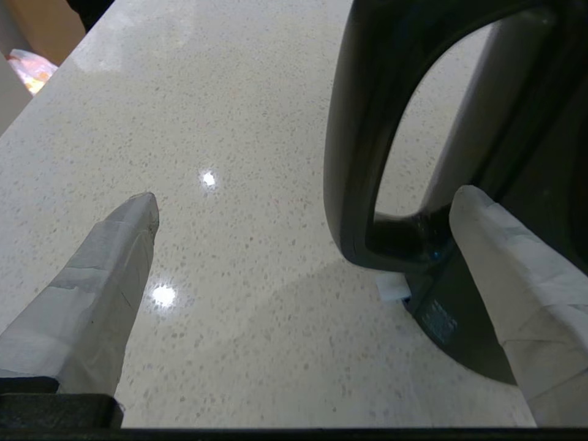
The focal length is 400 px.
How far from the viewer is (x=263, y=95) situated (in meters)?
0.430

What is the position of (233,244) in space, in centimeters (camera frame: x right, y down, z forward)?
(-4.9, 1.9, 32.0)

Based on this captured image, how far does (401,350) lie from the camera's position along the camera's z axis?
26.3 centimetres

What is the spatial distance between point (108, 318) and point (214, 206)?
0.834ft

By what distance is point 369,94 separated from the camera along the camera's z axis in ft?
0.371

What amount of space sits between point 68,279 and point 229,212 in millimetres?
246

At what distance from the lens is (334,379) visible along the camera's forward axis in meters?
0.254

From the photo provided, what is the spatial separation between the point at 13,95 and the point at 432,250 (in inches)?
77.81

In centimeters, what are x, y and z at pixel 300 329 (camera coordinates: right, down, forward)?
(0.4, 7.5, 27.5)

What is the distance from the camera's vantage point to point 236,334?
275mm

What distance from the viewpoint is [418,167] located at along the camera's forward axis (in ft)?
1.162

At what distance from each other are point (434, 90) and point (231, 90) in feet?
0.694

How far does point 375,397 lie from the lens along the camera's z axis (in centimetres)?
24.7

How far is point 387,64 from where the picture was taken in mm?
106

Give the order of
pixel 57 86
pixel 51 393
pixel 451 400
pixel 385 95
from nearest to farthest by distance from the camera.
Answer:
pixel 51 393 → pixel 385 95 → pixel 451 400 → pixel 57 86

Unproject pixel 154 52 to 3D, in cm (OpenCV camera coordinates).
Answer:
(-17.7, -21.4, 50.3)

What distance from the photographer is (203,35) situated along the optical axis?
51.6cm

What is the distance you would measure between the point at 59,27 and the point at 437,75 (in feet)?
6.651

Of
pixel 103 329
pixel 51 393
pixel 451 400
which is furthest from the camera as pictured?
pixel 451 400

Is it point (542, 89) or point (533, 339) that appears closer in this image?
point (533, 339)

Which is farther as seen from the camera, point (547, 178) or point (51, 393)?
point (547, 178)

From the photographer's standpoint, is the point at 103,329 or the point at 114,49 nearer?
the point at 103,329

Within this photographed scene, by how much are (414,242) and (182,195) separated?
0.224 m
